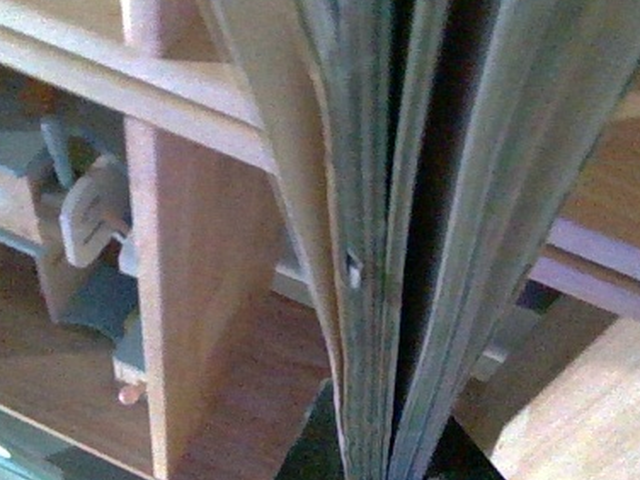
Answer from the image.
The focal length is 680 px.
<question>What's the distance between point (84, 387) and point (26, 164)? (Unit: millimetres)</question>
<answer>337 mm</answer>
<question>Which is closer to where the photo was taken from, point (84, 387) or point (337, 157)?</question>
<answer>point (337, 157)</answer>
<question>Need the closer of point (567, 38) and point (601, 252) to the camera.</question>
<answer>point (567, 38)</answer>
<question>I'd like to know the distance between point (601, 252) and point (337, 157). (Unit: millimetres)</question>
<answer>218 mm</answer>
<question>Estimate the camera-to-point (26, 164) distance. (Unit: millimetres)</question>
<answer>478 mm</answer>
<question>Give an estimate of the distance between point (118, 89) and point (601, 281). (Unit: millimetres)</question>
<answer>207 mm</answer>
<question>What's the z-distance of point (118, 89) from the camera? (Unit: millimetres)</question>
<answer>277 mm</answer>
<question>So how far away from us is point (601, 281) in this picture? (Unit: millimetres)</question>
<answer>262 mm</answer>
